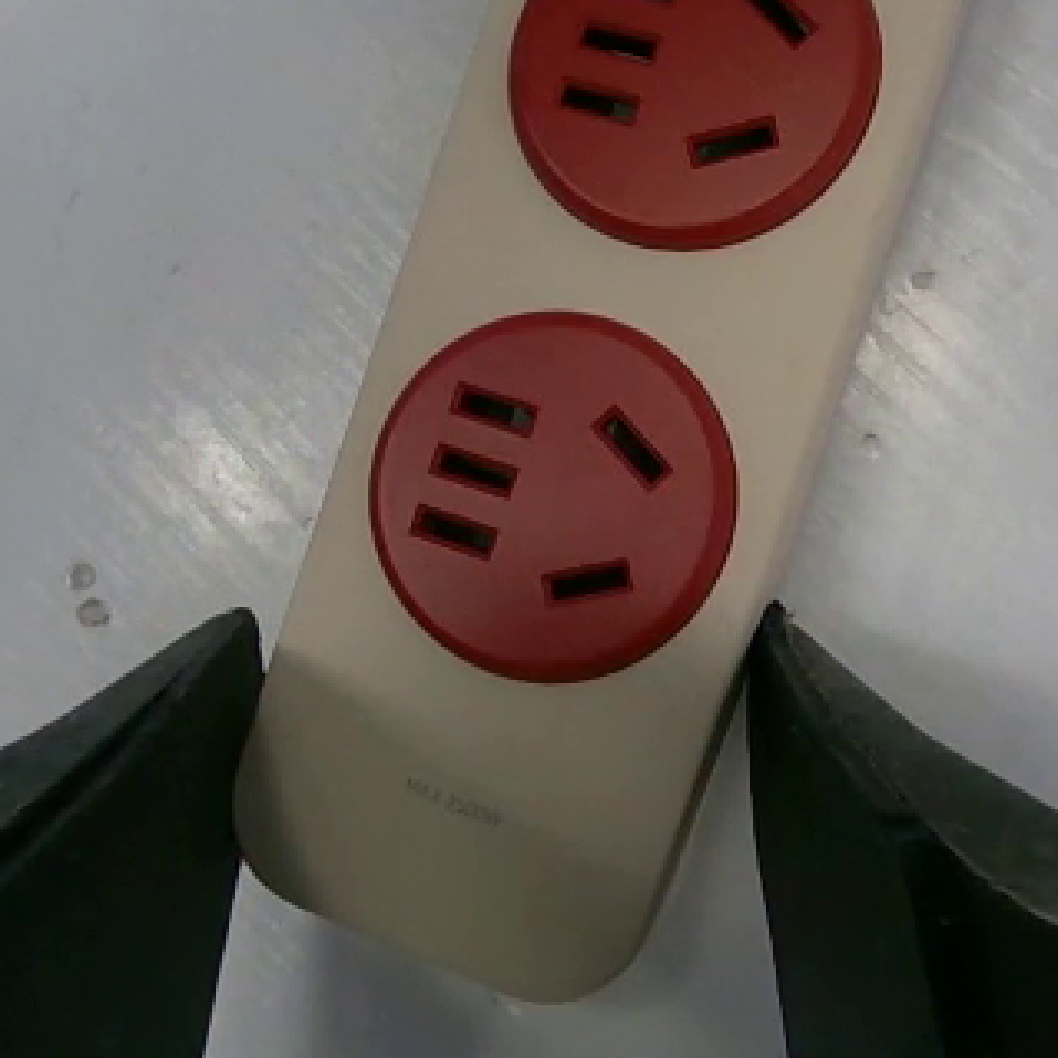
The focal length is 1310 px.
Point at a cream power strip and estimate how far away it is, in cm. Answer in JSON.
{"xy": [688, 137], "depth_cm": 12.5}
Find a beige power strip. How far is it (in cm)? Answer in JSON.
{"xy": [479, 817], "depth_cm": 12.7}
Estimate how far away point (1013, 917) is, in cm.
6.8
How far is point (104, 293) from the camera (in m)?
0.173
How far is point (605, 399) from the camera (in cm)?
12.5
